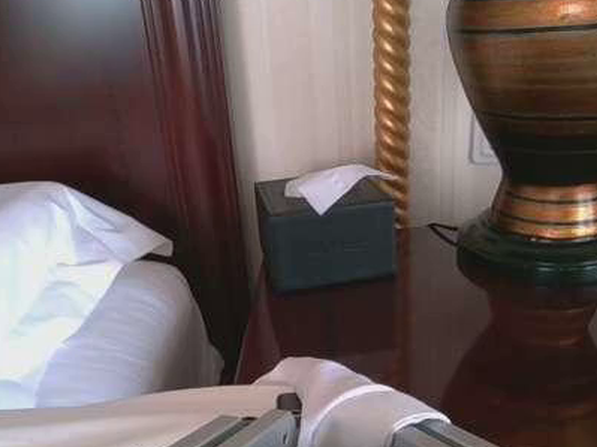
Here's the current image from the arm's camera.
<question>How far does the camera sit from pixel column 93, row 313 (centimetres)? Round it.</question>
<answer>62 cm</answer>
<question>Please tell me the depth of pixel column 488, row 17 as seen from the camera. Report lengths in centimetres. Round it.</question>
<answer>54 cm</answer>
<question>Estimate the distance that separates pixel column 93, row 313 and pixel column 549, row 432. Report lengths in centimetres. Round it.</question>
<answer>45 cm</answer>
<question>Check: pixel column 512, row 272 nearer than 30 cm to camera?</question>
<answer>No</answer>
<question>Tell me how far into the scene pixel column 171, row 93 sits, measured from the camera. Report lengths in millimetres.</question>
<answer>826 mm</answer>
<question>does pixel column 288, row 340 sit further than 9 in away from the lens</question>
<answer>Yes</answer>
